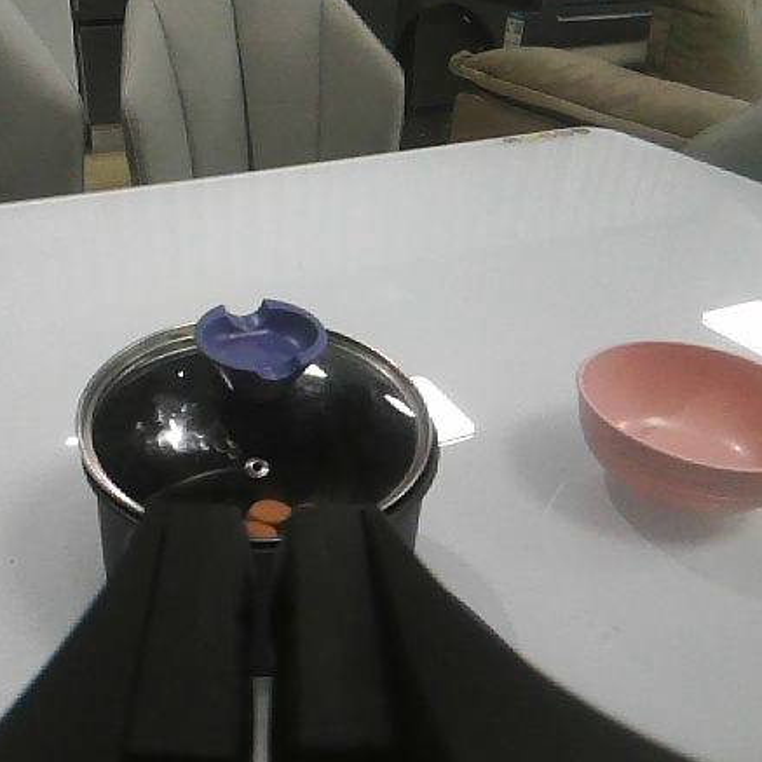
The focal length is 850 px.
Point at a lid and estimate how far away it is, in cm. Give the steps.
Position in the image: (145, 443)
Edges: (77, 422), (426, 412)
Size in pixels = √((426 − 77)² + (422 − 412)²) = 349 px
Actual size ≈ 16.9 cm
Distance from the camera = focal length × actual size ÷ size in pixels = 850 × 16.9 ÷ 349 = 41.2 cm
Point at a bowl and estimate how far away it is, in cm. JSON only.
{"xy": [703, 428], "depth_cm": 53.3}
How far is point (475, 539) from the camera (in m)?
0.474
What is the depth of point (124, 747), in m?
0.070
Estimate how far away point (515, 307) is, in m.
0.713
